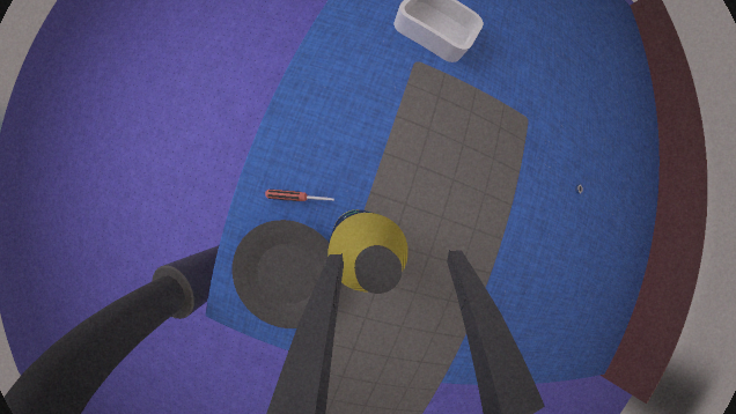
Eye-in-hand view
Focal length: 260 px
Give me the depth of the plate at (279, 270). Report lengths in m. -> about 0.335m
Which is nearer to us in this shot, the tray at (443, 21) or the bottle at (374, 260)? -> the bottle
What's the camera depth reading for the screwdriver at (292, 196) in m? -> about 0.329m
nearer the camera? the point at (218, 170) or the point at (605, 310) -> the point at (605, 310)
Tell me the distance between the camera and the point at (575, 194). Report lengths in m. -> about 0.398m
